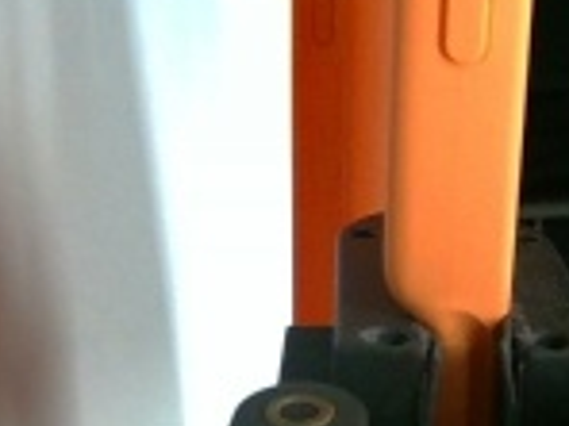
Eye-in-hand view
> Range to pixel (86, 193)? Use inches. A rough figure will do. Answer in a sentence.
Relative to the camera, pixel (86, 193) sits at a depth of 7 inches.
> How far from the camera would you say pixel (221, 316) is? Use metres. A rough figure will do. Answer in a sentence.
Relative to the camera, pixel (221, 316) sits at a depth of 0.22 metres.
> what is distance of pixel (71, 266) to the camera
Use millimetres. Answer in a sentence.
Seen from the camera, pixel (71, 266) lies at a depth of 164 millimetres.
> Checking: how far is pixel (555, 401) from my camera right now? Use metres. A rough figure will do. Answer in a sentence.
In this image, the depth of pixel (555, 401) is roughly 0.07 metres.
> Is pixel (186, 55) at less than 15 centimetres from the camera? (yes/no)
no
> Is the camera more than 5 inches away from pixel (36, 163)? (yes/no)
yes
